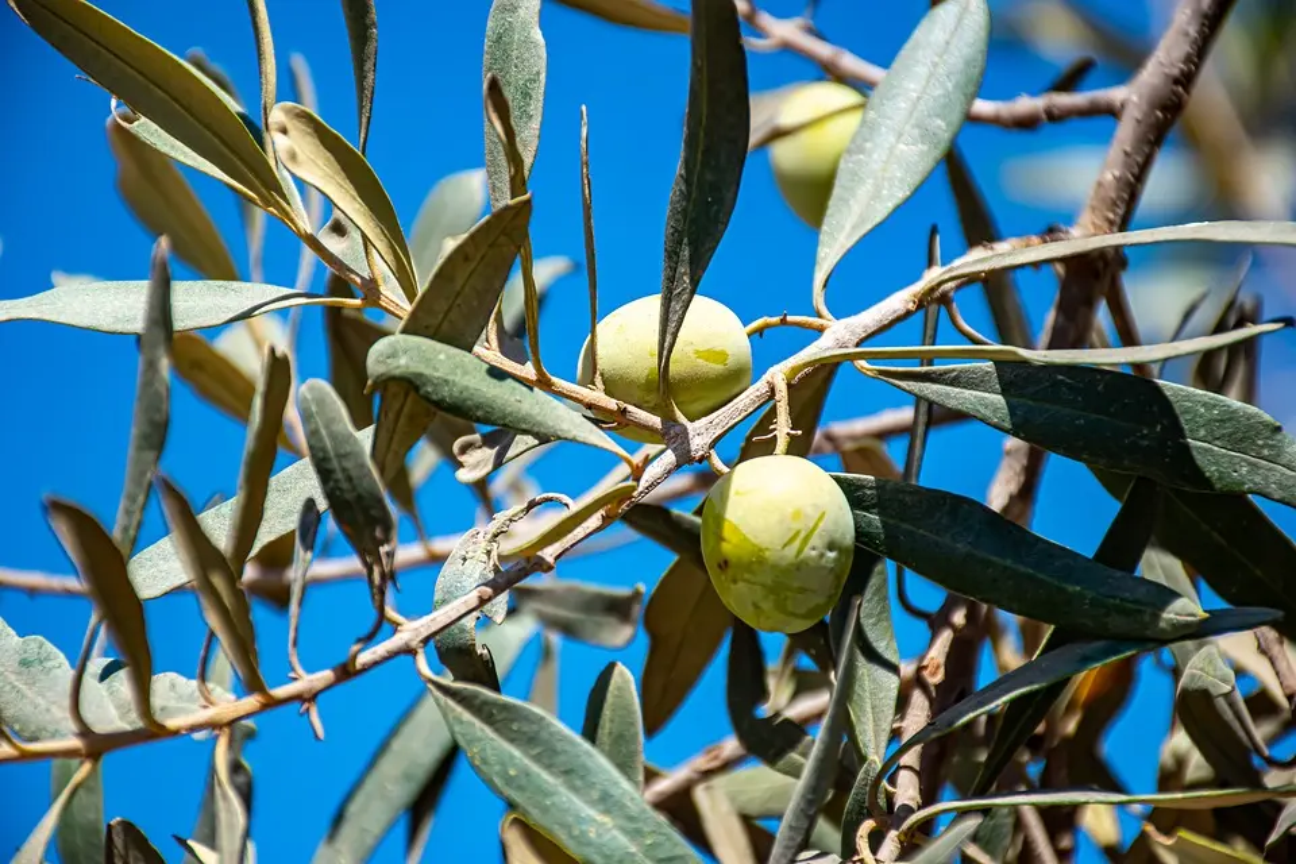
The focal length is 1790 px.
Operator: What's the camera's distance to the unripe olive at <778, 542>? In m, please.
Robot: 0.22 metres
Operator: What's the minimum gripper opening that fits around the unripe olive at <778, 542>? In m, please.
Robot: 0.02 metres
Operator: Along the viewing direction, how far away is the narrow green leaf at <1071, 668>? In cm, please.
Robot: 22 centimetres
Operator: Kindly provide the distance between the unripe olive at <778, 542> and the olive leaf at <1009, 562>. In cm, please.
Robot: 3 centimetres
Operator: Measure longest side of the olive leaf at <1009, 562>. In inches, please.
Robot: 2 inches
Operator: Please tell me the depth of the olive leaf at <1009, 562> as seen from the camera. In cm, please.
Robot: 23 centimetres
